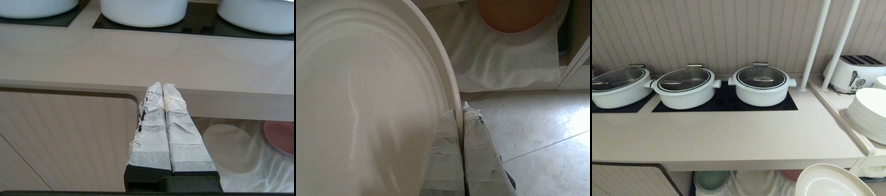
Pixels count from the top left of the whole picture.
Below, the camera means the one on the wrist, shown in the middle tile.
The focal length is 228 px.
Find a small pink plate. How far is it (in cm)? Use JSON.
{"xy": [514, 12], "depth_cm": 57.4}
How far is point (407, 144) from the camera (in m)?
0.163
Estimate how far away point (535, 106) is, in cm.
99.9
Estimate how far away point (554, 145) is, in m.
0.973
